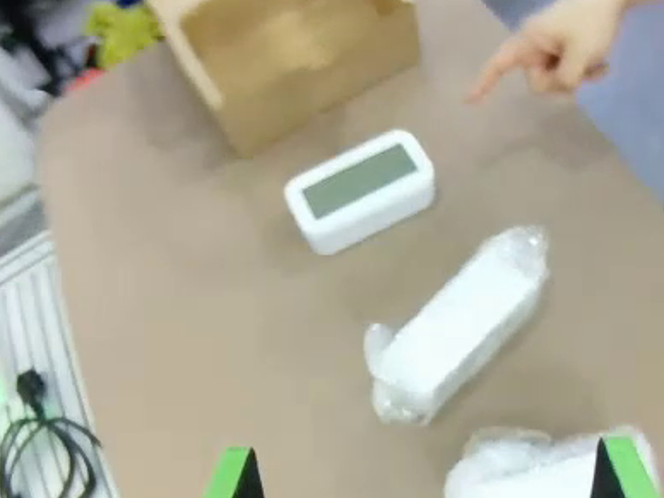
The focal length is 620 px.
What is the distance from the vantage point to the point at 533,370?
0.512 meters

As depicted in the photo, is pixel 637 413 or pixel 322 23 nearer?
pixel 637 413

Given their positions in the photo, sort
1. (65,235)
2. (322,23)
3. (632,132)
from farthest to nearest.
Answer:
1. (632,132)
2. (322,23)
3. (65,235)

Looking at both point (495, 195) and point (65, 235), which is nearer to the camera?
point (495, 195)

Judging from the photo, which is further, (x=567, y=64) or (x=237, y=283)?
(x=237, y=283)

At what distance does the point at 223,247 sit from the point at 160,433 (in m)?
0.198

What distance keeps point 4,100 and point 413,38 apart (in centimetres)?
181.6

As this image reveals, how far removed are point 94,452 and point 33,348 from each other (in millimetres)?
187

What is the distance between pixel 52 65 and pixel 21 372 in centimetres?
163.5

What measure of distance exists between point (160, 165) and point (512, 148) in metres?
0.396

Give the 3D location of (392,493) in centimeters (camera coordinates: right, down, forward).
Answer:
(4.7, 20.3, 49.0)

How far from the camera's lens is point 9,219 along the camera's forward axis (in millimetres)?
1938

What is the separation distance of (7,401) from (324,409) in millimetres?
496

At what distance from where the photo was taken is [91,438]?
0.696 meters

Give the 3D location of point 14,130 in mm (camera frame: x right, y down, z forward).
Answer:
(-1123, -417, 1977)

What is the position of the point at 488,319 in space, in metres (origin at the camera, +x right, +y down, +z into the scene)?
(0.119, 0.054, 0.465)

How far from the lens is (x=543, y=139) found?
2.034 feet

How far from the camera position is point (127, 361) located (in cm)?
59.9

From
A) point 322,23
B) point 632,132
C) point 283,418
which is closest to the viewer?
point 283,418

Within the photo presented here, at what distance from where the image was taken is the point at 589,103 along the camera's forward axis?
1736 mm

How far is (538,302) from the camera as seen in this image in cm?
53.9

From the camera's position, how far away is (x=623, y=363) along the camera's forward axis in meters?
0.496

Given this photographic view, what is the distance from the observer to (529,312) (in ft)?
1.754
